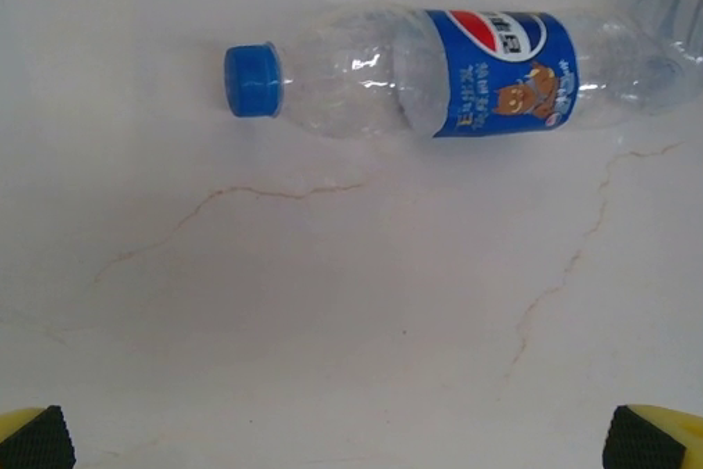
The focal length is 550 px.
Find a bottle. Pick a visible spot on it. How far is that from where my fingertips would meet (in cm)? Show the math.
Where the fingertips would meet: pixel (334, 434), depth: about 9.4 cm
Bottle: pixel (375, 68), depth: about 24.2 cm
Ahead = object depth - fingertip depth = 24.2 - 9.4 = 14.8 cm
Right of the fingertips: about 2.1 cm
Down from the fingertips: about -10.7 cm
Straight-line distance = sqrt(ahead^2 + right^2 + down^2) = sqrt(14.8^2 + 2.1^2 + (-10.7)^2) = 18.4 cm
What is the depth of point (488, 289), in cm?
26.2
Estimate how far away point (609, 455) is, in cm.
9.2
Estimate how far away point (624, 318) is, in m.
0.280
